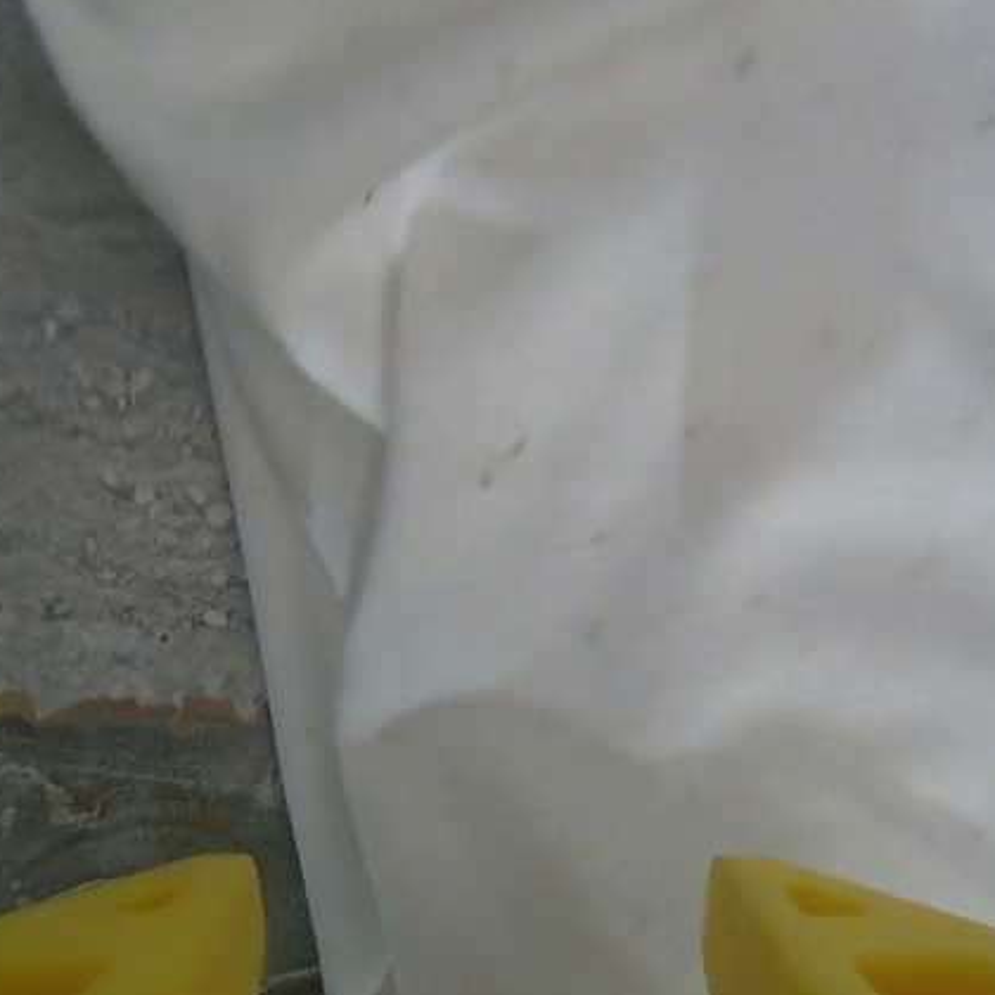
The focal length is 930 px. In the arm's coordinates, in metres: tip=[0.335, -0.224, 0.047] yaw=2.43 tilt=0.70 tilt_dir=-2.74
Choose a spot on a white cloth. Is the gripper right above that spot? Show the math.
White cloth: pixel (711, 373)
Going straight down, the gripper lands at: (419, 874)
Error right in the picture ≈ 0.037 m
Error up in the picture ≈ 0.065 m
Picture right, in the arm's axes = (cos(yaw), sin(yaw)) = (cos(2.43), sin(2.43)) = (-0.757, 0.653)
Picture up, in the arm's axes = (-sin(yaw), cos(yaw)) = (-0.653, -0.757)
Move = error right × picture right + error up × picture up = 0.037 × (-0.757, 0.653) + 0.065 × (-0.653, -0.757) = (-0.070, -0.025) m
Goal = tip + move = (0.335, -0.224) + (-0.070, -0.025) = (0.265, -0.249) m
Length of the move = √((-0.070)² + (-0.025)²) = 0.074 m
Lined up (within 0.02 m)? 0.074 ≥ 0.02, so no
